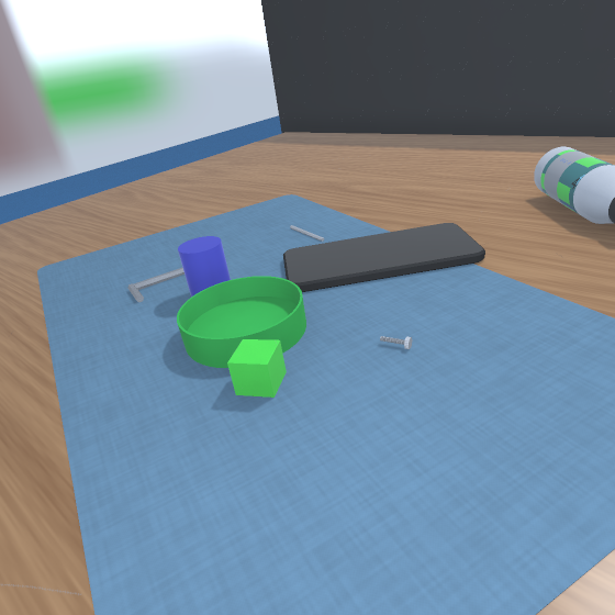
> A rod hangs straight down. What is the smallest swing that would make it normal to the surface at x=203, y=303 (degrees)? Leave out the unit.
89
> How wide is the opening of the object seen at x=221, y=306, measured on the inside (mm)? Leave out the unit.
80
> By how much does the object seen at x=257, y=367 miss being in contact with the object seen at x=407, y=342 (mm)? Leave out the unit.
59
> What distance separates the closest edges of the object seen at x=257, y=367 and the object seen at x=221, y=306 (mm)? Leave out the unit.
5
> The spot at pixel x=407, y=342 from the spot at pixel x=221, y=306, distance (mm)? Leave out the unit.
143
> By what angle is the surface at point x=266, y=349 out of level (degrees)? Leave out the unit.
1
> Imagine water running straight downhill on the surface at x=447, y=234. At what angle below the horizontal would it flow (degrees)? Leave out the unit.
0
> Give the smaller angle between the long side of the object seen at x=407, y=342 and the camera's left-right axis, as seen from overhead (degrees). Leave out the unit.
29
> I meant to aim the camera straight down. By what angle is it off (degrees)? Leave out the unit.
61
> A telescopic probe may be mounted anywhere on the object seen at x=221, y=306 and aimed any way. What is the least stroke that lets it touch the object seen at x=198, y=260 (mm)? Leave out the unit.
15
